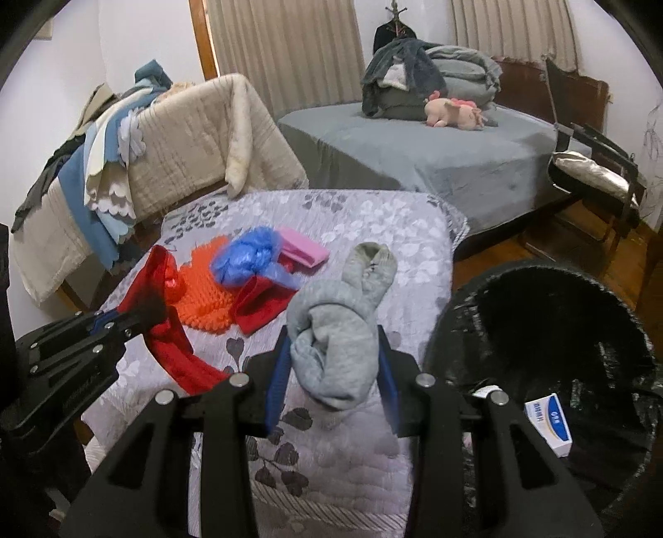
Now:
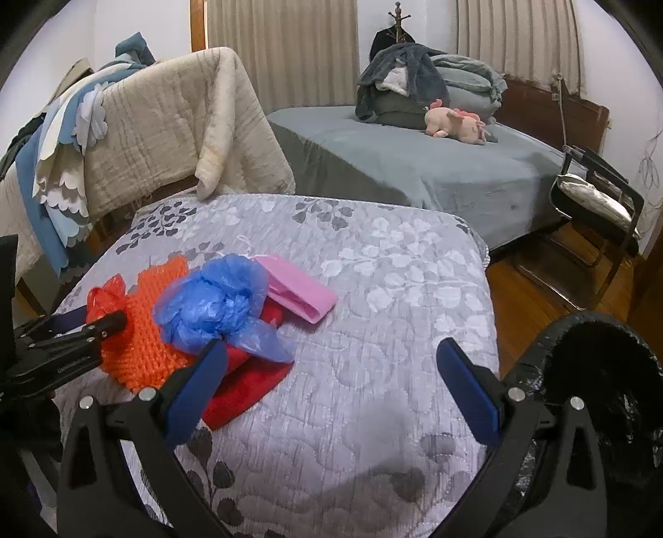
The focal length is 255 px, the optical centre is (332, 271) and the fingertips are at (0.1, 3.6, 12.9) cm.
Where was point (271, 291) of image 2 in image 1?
[285, 250]
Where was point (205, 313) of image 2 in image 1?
[244, 259]
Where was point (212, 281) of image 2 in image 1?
[248, 242]
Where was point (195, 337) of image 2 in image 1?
[239, 272]
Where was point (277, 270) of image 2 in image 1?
[289, 236]
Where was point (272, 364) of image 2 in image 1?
[285, 291]
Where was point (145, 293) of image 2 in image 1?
[199, 260]
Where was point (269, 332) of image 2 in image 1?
[283, 270]
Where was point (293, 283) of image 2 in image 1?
[300, 244]
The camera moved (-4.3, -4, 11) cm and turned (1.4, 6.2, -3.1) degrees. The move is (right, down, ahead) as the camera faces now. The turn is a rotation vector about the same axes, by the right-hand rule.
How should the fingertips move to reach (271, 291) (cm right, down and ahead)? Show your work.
Match in image 1: (285, 250)
Lens distortion: small
Corrected for the turn = (285, 250) rotated by (-1.4, -6.2, 3.1) degrees = (257, 252)
Parallax in y = 252 - 291 = -39 px
Pixels from centre = 252 - 271 = -19 px
Depth = (focal length * move down - pixels from centre * move ahead) / parallax = (255 * (-4) - (-19) * 11) / (-39) = (-1020 - (-209)) / (-39) = -811 / (-39) = 20.8 cm
Right of the camera = (x - centre x) * depth / focal length = (271 - 332) * 20.8 / 255 = -5.0 cm
Down from the camera = (y - centre y) * depth / focal length = (291 - 271) * 20.8 / 255 = 1.6 cm
From the fingertips = (right, down, depth) - fingertips = (-5.0, 1.6, 20.8) - (0.1, 3.6, 12.9) = (-5.1, -2.0, 7.9) cm
Would the fingertips close on that exact spot? no
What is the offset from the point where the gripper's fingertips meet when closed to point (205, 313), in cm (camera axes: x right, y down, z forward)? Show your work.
Match in image 1: (244, 259)
Lens distortion: too large to triangulate
Depth by eye: about 14.8 cm
Right of the camera: about -8.3 cm
Down from the camera: about 2.8 cm
From the fingertips = (right, down, depth) - fingertips = (-8.3, 2.8, 14.8) - (0.1, 3.6, 12.9) = (-8.4, -0.8, 1.9) cm
Would the fingertips close on that exact spot? no
